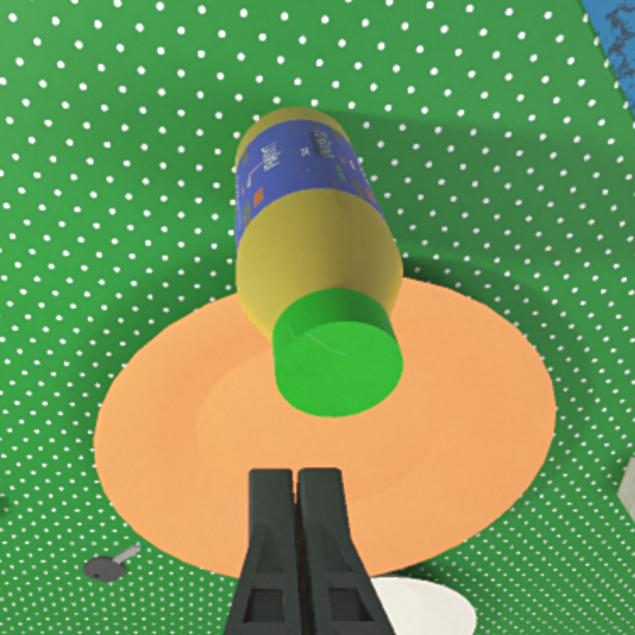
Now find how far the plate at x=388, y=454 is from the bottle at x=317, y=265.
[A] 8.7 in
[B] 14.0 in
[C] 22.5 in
[A] 8.7 in
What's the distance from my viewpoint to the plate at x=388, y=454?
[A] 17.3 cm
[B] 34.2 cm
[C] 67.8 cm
[B] 34.2 cm
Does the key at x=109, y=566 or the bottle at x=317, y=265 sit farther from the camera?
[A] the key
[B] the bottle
[A] the key
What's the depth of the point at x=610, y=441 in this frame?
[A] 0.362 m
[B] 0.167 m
[A] 0.362 m
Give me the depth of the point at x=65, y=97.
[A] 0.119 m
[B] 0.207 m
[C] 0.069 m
[B] 0.207 m
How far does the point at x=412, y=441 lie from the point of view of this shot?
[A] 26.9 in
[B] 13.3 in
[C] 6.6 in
[B] 13.3 in
